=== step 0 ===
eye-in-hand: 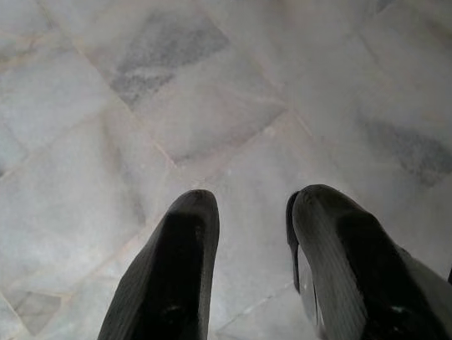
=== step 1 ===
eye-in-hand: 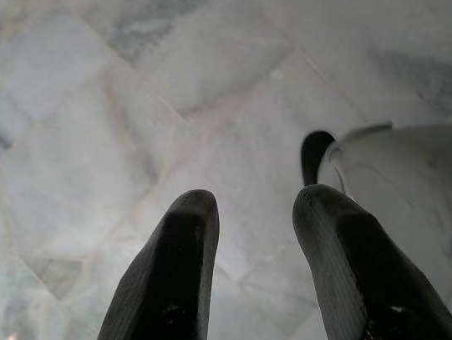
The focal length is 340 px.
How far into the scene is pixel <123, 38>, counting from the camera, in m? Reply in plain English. The distance from the camera to pixel <123, 38> is 0.692m.
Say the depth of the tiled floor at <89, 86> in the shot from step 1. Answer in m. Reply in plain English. The distance between the lens and the tiled floor at <89, 86> in the shot from step 1 is 0.703m.
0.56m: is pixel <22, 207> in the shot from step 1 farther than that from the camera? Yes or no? yes
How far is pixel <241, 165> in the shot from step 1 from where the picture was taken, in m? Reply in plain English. The camera sees pixel <241, 165> in the shot from step 1 at a depth of 0.645m.
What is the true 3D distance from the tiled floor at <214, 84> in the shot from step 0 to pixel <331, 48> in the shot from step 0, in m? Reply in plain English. Taking depth into account, the tiled floor at <214, 84> in the shot from step 0 and pixel <331, 48> in the shot from step 0 are 0.243m apart.
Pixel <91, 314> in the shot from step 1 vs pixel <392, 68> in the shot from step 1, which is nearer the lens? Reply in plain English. Between pixel <91, 314> in the shot from step 1 and pixel <392, 68> in the shot from step 1, the lens is nearest to pixel <392, 68> in the shot from step 1.
